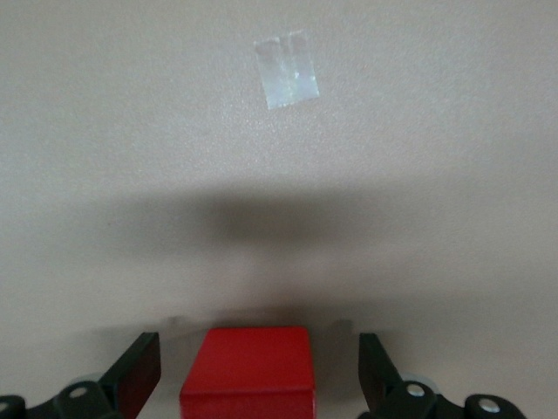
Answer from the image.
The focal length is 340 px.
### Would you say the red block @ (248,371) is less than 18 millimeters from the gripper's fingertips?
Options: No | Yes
No

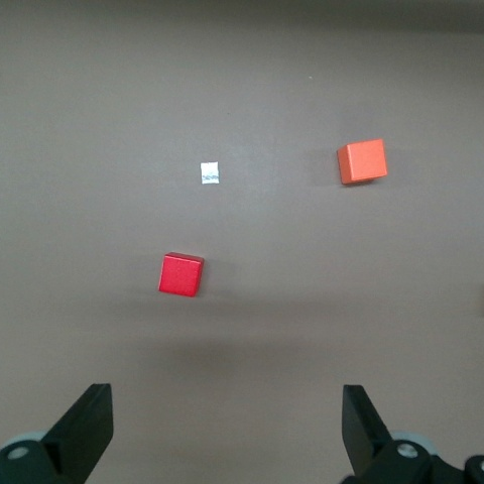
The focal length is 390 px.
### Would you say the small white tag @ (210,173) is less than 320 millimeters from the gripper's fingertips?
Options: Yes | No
No

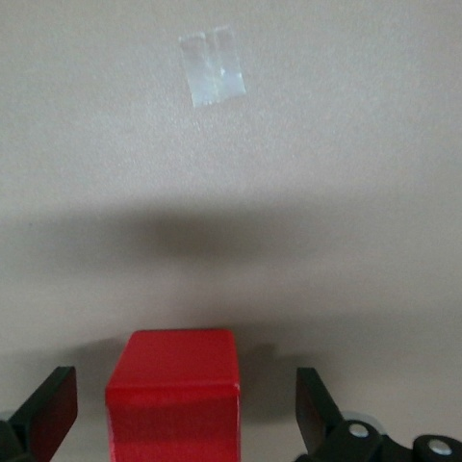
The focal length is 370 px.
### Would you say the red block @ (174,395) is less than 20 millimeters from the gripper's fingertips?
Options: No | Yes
No

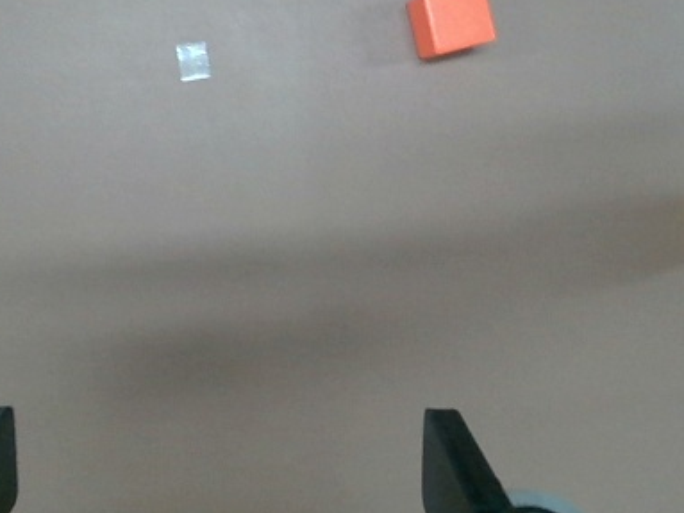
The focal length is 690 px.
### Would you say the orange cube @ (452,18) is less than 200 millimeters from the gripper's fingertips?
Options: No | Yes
No

